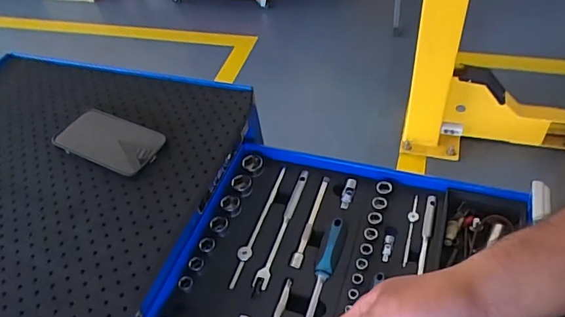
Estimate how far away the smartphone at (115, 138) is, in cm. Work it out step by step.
Edge pixels: (69, 125), (154, 159)
Real span across the line of sight ≈ 12.0 cm
Span in the image = √((154 - 69)² + (159 - 125)²) = 92 px
Focal length ≈ 450 px
Distance from the camera = focal length · real span / span in the image = 450 · 12.0 / 92 = 58.7 cm
